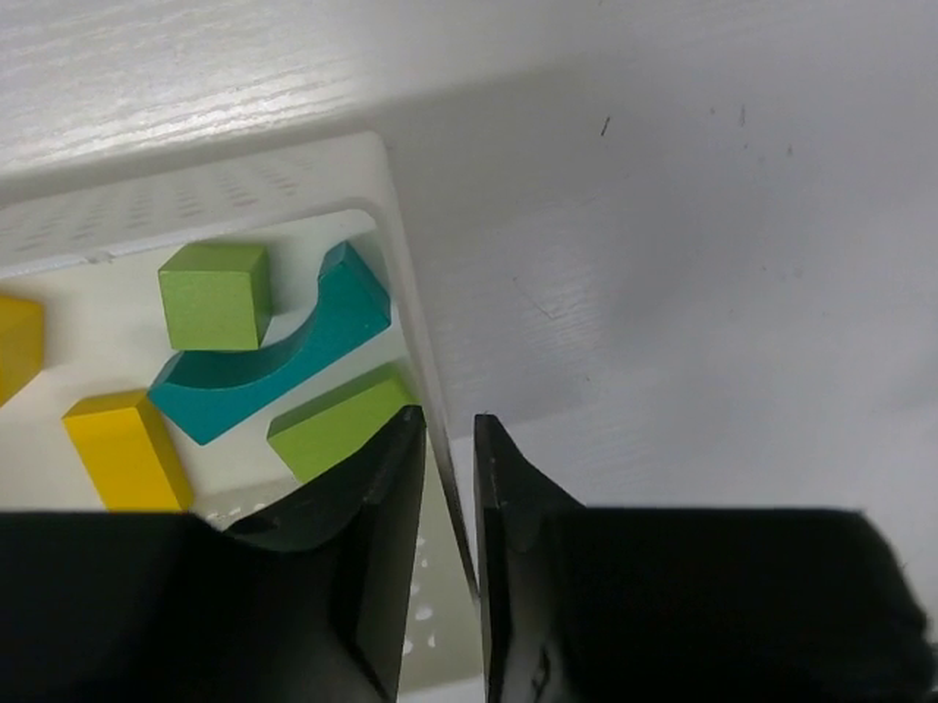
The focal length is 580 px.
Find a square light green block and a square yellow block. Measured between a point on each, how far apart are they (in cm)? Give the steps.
Square light green block: at (213, 284), depth ≈ 16.2 cm
Square yellow block: at (21, 315), depth ≈ 17.4 cm
Difference in the image plane ≈ 6.6 cm
Depth difference = 17.4 - 16.2 = 1.2 cm
Distance = √(difference in the image plane² + depth difference²) = √(6.6² + 1.2²) = 6.7 cm
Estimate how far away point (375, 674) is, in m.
0.081
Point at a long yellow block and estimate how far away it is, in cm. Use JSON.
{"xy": [122, 440], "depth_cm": 19.4}
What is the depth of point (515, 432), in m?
0.233
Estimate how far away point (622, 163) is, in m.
0.190
